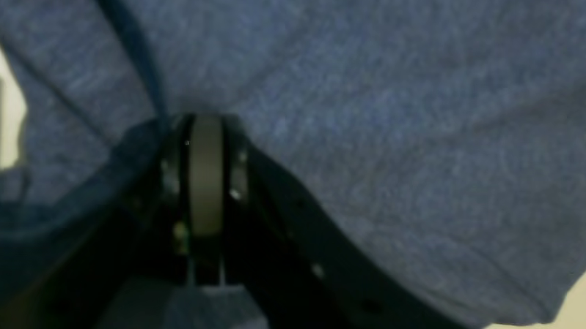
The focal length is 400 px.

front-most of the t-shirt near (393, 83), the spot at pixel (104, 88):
the spot at pixel (104, 88)
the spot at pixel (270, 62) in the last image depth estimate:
12.2cm
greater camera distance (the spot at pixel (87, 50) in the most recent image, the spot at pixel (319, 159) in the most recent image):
the spot at pixel (319, 159) in the most recent image
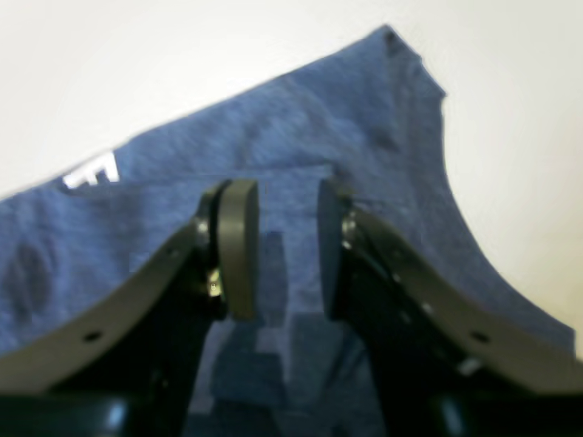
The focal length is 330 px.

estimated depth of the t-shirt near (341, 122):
16.7cm
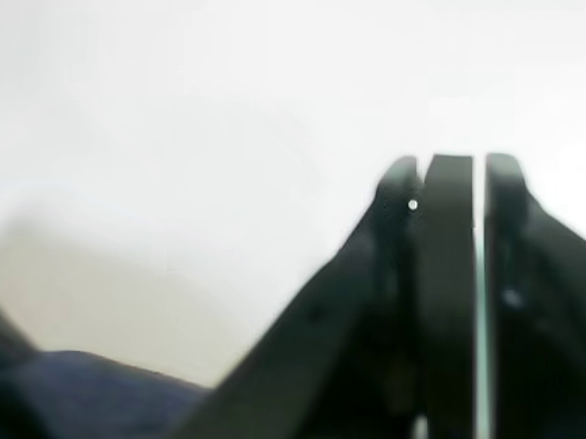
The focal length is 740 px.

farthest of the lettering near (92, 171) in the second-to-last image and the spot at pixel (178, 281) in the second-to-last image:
the lettering near (92, 171) in the second-to-last image
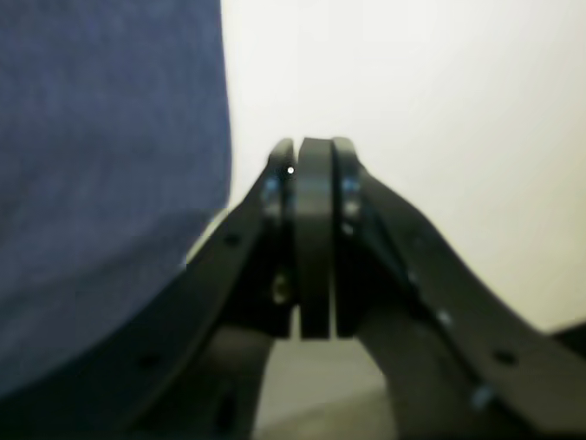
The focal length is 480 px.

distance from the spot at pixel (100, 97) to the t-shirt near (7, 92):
2.8cm
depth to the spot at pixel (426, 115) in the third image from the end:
16.6cm
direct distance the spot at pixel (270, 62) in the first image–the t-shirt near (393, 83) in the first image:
4.7cm
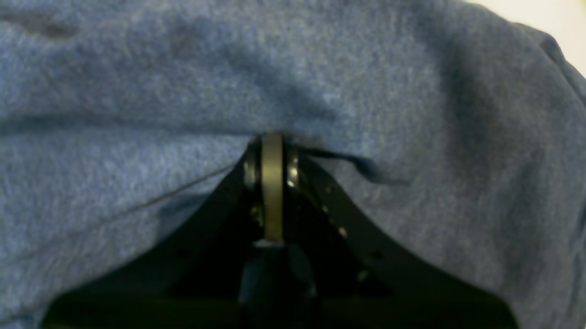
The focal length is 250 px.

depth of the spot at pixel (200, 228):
6.6cm
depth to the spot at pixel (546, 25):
13.2cm
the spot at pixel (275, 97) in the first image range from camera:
12.5cm
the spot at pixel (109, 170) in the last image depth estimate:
9.9cm
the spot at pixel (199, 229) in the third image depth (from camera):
18.8cm
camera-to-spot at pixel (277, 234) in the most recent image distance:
9.7cm
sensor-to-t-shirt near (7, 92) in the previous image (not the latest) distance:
16.7cm
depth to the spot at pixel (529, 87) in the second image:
17.0cm
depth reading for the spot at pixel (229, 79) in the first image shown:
11.7cm
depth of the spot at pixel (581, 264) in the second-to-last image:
21.4cm
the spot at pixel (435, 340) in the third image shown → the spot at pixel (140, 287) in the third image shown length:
11.2cm
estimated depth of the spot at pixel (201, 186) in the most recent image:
10.4cm
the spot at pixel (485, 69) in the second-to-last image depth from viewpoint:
19.4cm
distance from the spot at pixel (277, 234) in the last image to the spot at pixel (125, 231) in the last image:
6.1cm
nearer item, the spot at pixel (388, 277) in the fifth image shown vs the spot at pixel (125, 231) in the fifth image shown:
the spot at pixel (388, 277) in the fifth image shown
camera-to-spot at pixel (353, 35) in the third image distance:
17.9cm
